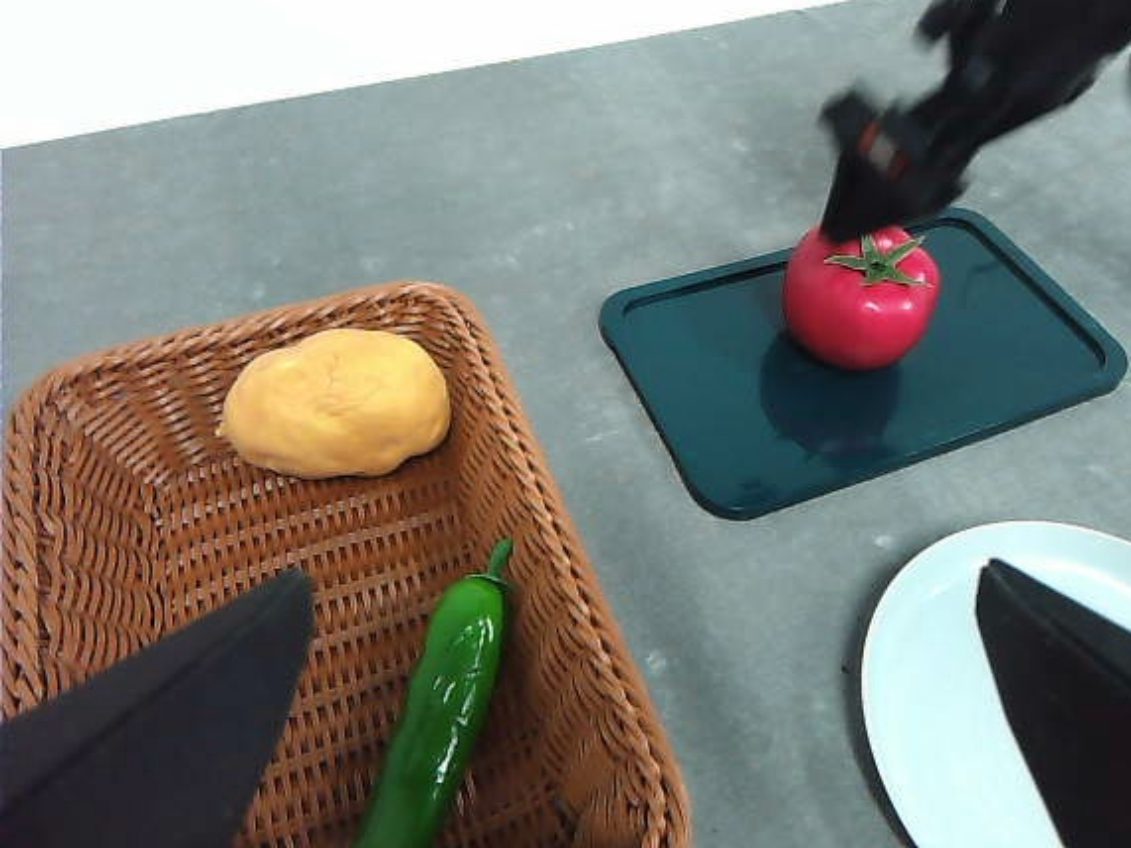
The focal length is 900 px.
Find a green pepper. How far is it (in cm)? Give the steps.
Location: (450, 684)
Edge pixels: (410, 686), (485, 711)
Size in the image = sqrt((485 - 410)**2 + (711 - 686)**2) = 79 px
True size ~ 2.9 cm
Distance from the camera = focal length * true size / size in the image = 900 * 2.9 / 79 = 33.0 cm
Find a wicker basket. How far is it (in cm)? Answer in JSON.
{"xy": [139, 522], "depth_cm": 40.2}
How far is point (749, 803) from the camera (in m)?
0.350
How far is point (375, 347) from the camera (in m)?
0.404
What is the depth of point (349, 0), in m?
0.644
